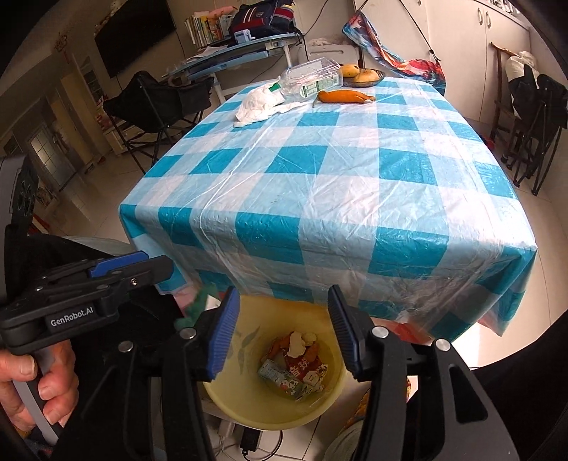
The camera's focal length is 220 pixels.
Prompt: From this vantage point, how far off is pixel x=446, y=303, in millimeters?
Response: Close to 172 mm.

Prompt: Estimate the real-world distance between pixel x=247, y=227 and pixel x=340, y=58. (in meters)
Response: roughly 1.302 m

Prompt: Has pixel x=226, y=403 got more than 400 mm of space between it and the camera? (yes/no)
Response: No.

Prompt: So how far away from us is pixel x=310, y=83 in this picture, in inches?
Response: Estimated at 11.7 in.

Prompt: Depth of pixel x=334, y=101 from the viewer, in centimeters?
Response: Close to 30.1 cm.

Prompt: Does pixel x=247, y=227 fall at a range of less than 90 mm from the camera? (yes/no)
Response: No.

